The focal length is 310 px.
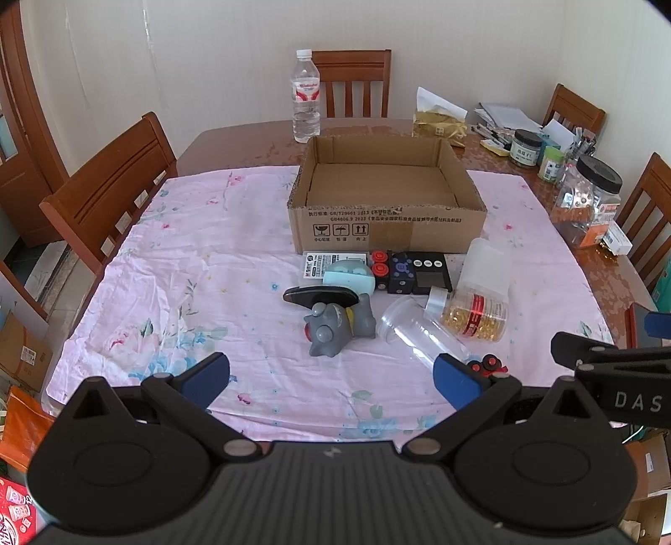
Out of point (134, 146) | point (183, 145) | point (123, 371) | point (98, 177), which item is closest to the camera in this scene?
point (123, 371)

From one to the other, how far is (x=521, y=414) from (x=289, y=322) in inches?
11.23

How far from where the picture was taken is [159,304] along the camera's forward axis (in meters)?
0.359

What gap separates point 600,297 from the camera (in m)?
0.343

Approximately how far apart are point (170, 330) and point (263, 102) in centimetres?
131.0

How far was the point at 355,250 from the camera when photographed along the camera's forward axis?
0.404m

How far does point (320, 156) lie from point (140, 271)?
0.369 metres

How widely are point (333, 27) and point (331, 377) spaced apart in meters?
1.381

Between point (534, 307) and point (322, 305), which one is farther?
point (534, 307)

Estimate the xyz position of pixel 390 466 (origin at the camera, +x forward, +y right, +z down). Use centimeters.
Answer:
(5.3, 1.1, 3.6)

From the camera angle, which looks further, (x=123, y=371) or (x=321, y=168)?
(x=321, y=168)

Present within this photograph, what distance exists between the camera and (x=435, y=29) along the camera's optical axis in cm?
98.7

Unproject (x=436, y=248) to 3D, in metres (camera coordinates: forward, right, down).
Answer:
(0.395, 0.138, -0.043)

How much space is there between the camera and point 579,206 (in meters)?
0.395

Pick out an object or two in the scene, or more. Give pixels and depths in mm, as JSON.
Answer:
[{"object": "wooden table", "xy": [235, 142], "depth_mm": 691}]

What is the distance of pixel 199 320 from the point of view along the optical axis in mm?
345

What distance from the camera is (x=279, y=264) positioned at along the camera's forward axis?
1.320 ft

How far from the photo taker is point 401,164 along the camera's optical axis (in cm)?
55.2
